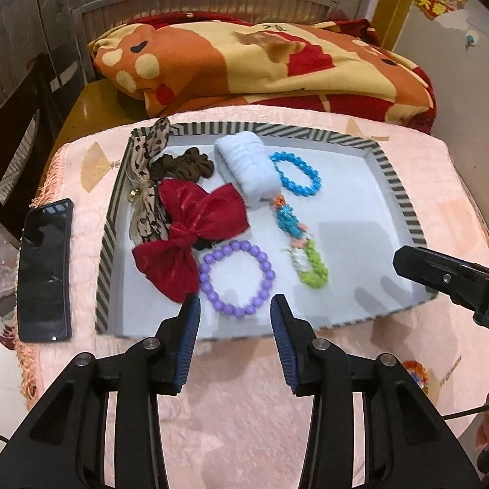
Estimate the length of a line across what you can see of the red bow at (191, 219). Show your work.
Actual size ≈ 9.5 cm
Opposite edges: (146, 277), (217, 188)
Size in pixels = sqrt((217 - 146)^2 + (277 - 188)^2) = 114 px
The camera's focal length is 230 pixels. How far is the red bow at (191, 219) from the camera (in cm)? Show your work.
Distance from the camera = focal length * actual size / size in pixels = 230 * 9.5 / 114 = 19.2 cm
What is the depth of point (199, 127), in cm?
24.2
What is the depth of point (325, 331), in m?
0.19
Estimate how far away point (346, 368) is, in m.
0.06
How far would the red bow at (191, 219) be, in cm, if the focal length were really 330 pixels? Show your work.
Distance from the camera = focal length * actual size / size in pixels = 330 * 9.5 / 114 = 27.5 cm
